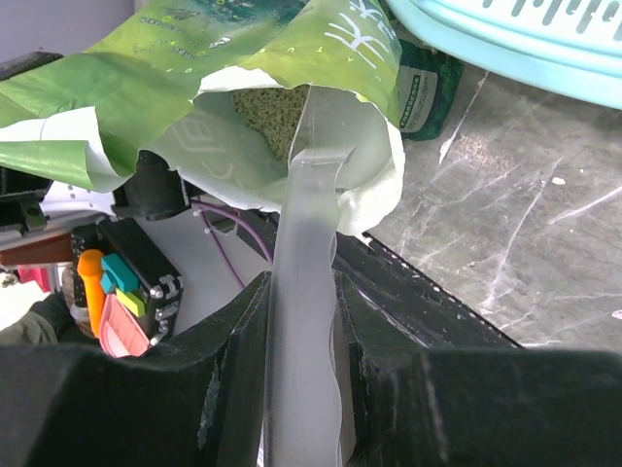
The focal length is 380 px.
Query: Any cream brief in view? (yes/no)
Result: No.
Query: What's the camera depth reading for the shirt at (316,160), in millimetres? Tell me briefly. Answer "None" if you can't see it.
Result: None
